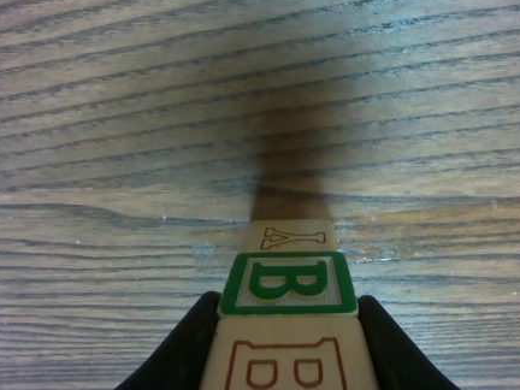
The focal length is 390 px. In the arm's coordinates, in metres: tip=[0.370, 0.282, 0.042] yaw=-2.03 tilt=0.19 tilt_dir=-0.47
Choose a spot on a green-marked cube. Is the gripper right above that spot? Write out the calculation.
Green-marked cube: pixel (295, 282)
Going straight down, the gripper lands at: (301, 237)
Error right in the picture ≈ -0.001 m
Error up in the picture ≈ 0.009 m (measured parallel to the ground, though from here the point appears below the landing spot)
Picture right, in the arm's axes = (cos(yaw), sin(yaw)) = (cos(-2.03), sin(-2.03)) = (-0.443, -0.896)
Picture up, in the arm's axes = (-sin(yaw), cos(yaw)) = (0.896, -0.443)
Move = error right × picture right + error up × picture up = -0.001 × (-0.443, -0.896) + 0.009 × (0.896, -0.443) = (0.009, -0.003) m
Goal = tip + move = (0.370, 0.282) + (0.009, -0.003) = (0.379, 0.279) m
Length of the move = √(0.009² + (-0.003)²) = 0.009 m
Lined up (within 0.02 m)? 0.009 < 0.02, so yes
